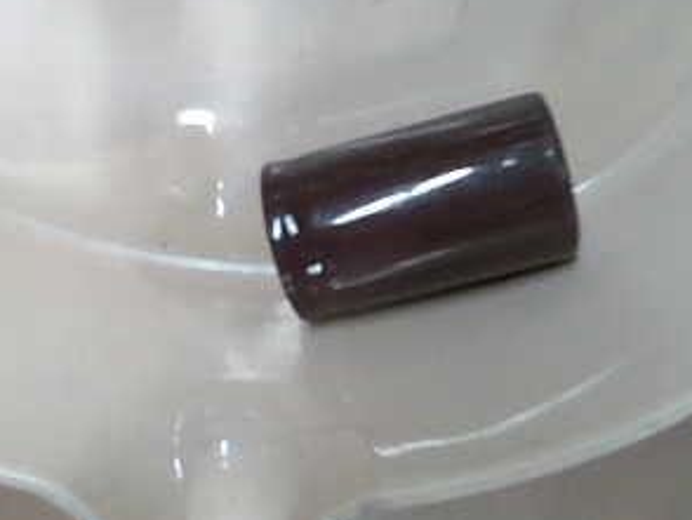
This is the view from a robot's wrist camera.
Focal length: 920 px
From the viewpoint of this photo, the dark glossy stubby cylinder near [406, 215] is 17 centimeters away.
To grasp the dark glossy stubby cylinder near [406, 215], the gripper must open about 3 centimeters.
